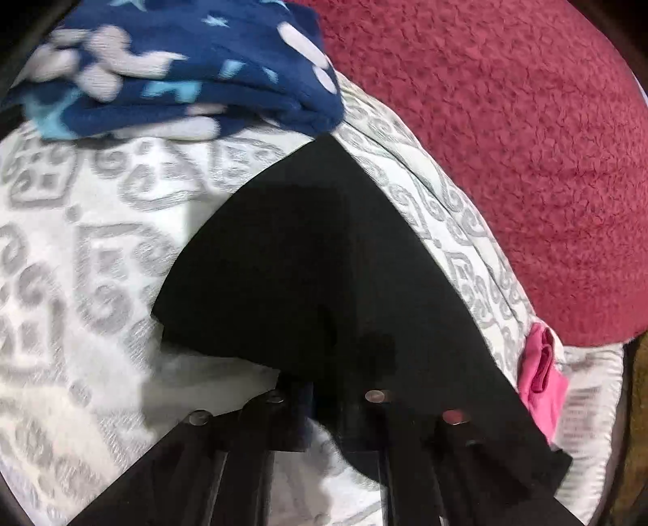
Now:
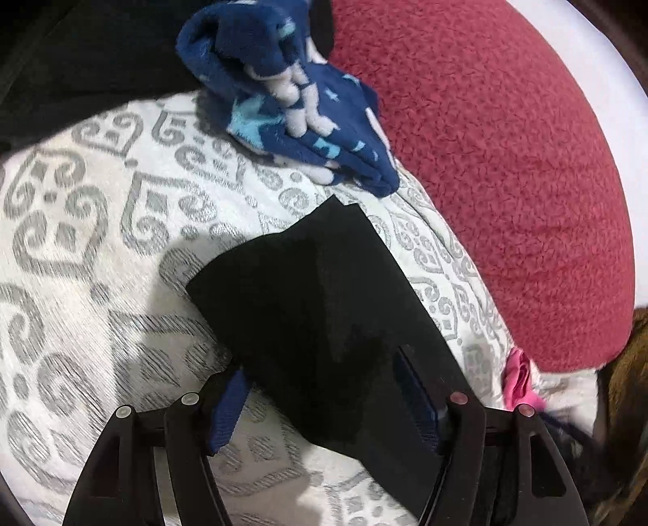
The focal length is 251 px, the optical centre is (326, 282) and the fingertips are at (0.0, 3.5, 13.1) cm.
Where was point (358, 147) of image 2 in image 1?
[231, 71]
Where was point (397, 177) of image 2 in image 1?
[344, 103]
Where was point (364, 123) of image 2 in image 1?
[267, 39]
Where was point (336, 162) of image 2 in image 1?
[211, 104]
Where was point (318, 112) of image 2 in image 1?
[133, 53]
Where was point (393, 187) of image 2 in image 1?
[332, 116]
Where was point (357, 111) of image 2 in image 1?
[257, 30]
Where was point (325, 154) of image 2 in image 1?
[173, 100]
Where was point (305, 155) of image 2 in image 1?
[139, 115]
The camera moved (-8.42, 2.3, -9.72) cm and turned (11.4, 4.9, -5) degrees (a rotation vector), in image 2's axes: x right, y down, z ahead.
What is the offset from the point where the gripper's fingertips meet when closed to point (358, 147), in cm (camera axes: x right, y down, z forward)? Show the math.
In image 1: (231, 71)
Lens distortion: too large to triangulate
Depth ≈ 21.2 cm
Right of the camera ≈ 3.0 cm
Down from the camera ≈ -12.8 cm
Offset = (right, down, depth) - fingertips = (3.0, -12.8, 21.2) - (0.0, 3.5, 13.1) = (3.0, -16.3, 8.1) cm
Between the fingers? no
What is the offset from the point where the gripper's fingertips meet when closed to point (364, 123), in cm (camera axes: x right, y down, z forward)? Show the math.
In image 1: (267, 39)
Lens distortion: too large to triangulate
Depth ≈ 23.9 cm
Right of the camera ≈ 4.3 cm
Down from the camera ≈ -18.0 cm
Offset = (right, down, depth) - fingertips = (4.3, -18.0, 23.9) - (0.0, 3.5, 13.1) = (4.3, -21.5, 10.8) cm
Between the fingers? no
